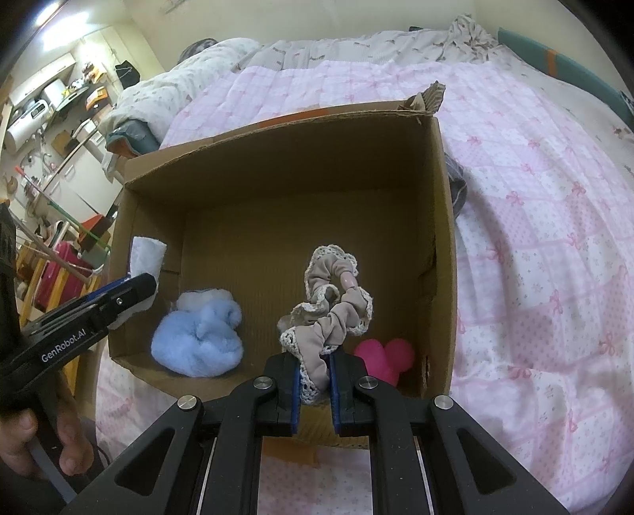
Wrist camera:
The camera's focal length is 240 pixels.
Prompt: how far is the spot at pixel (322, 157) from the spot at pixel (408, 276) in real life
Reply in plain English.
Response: Estimated: 118 millimeters.

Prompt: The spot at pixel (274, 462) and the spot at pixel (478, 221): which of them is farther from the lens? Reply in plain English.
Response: The spot at pixel (478, 221), by depth.

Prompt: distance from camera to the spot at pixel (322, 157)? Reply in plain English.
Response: Roughly 163 millimeters.

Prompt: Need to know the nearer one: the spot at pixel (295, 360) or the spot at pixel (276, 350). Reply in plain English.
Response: Looks like the spot at pixel (295, 360).

